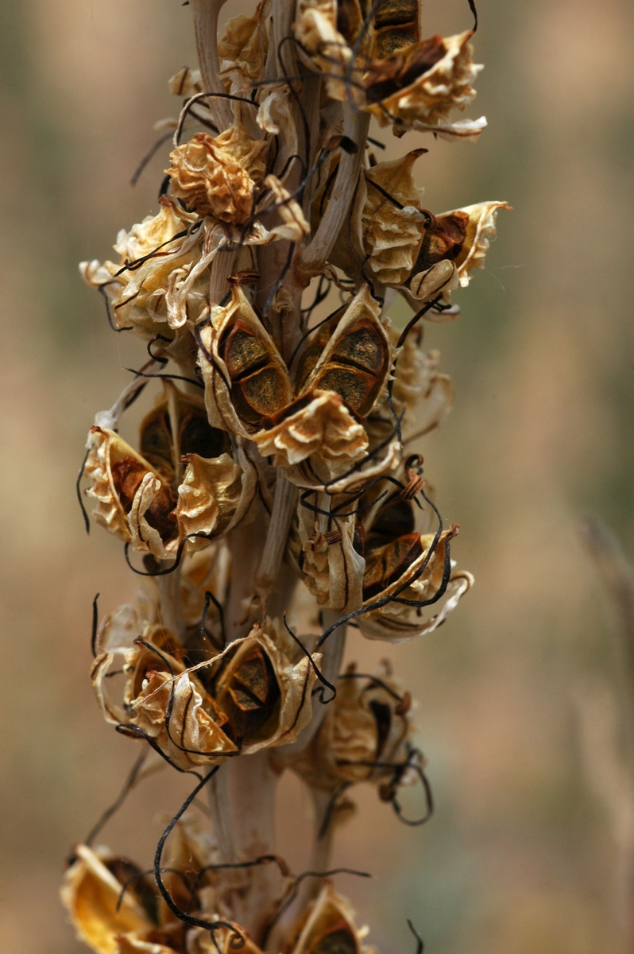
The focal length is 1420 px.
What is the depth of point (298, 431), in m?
0.107
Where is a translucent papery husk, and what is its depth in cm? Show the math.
Position in the image: (237, 364)
Edge pixels: (234, 285), (249, 437)
Span in the image = sqrt((249 - 234)^2 + (437 - 285)^2) = 153 px
Actual span: about 1.2 cm
Depth = focal length * actual span / span in the image = 1420 * 1.2 / 153 = 11.1 cm
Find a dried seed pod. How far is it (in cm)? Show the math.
Position in the image: (159, 475)
Edge pixels: (108, 529), (213, 428)
Span in the image = sqrt((213 - 108)^2 + (529 - 428)^2) = 146 px
Actual span: about 1.2 cm
Depth = focal length * actual span / span in the image = 1420 * 1.2 / 146 = 11.7 cm
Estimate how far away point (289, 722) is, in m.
0.120
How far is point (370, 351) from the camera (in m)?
0.112
